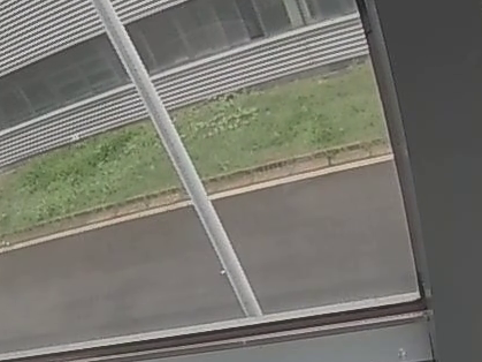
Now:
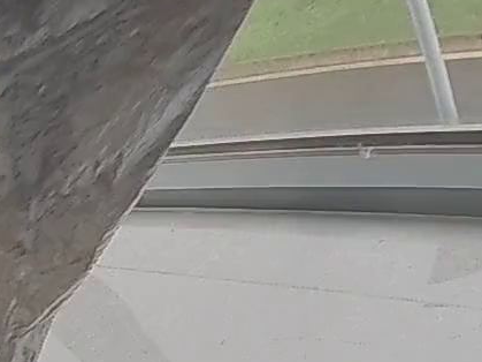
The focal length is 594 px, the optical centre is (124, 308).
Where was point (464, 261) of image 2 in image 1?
out of view
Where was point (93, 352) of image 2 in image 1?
out of view
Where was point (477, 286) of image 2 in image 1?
out of view
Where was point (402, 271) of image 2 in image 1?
out of view
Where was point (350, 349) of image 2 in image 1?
out of view
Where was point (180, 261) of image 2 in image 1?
out of view
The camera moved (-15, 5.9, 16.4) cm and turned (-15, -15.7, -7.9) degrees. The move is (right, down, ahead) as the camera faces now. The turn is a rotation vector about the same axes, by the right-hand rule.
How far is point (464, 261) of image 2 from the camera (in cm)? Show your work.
Same point in image 1: out of view, so can't triangulate
Estimated depth ≈ 59.7 cm
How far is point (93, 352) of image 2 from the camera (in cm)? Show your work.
Same point in image 1: out of view, so can't triangulate
Estimated depth ≈ 84.8 cm
